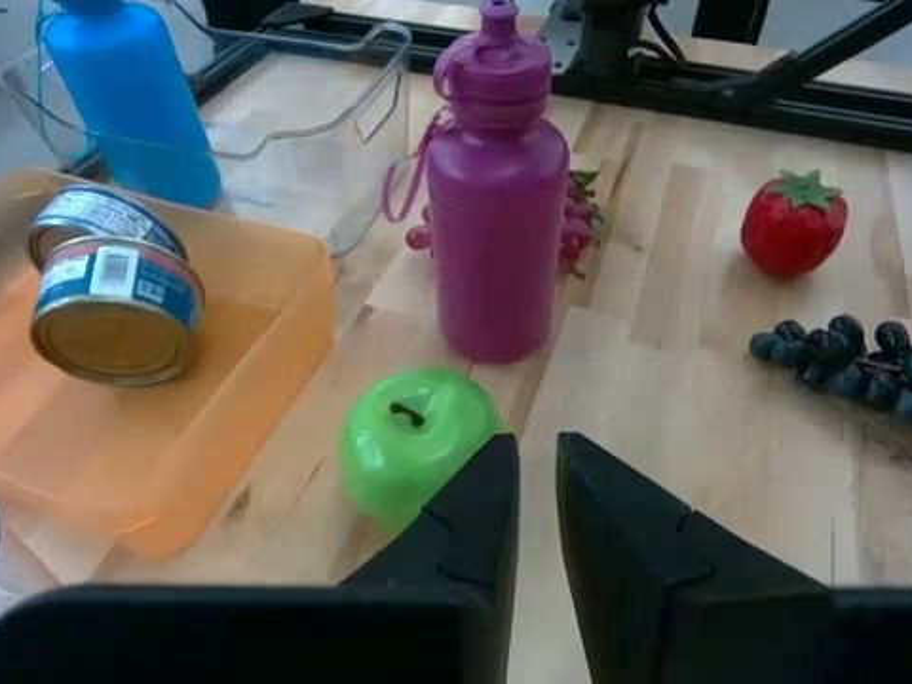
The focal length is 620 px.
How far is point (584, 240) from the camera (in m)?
0.447
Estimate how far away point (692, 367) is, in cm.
38.3
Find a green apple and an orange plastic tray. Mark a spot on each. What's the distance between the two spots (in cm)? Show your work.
Green apple: pixel (422, 420), depth ≈ 27.7 cm
Orange plastic tray: pixel (122, 458), depth ≈ 34.0 cm
Difference across the image ≈ 17.6 cm
Depth difference = 34.0 − 27.7 = 6.3 cm
Total distance = √(difference across the image² + depth difference²) = √(17.6² + 6.3²) = 18.7 cm
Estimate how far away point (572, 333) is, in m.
0.402
